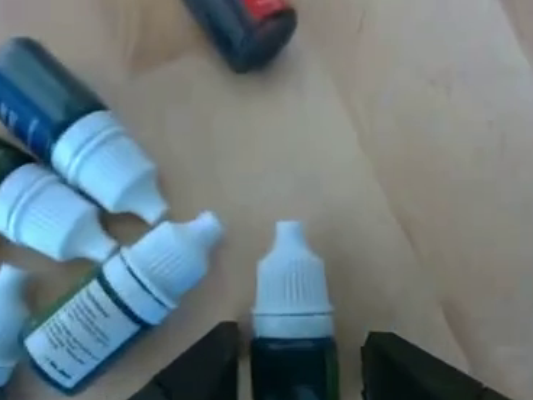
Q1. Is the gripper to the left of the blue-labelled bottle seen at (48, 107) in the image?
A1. No.

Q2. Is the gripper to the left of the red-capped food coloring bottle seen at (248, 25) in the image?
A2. No.

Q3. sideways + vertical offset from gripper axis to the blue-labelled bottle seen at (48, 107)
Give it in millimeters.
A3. To line the gripper up with the blue-labelled bottle seen at (48, 107) in its own frame, it should move 56 millimeters left and 53 millimeters up.

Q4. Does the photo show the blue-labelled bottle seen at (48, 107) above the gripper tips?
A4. Yes.

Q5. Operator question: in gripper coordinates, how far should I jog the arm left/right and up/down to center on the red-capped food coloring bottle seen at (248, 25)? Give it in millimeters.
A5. The gripper should go 13 millimeters left and 69 millimeters up.

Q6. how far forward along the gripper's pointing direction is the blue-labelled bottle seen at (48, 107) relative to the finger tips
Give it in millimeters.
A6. That'd be 7 millimeters.

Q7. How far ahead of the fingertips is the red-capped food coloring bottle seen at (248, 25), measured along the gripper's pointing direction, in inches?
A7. 0.6 inches.

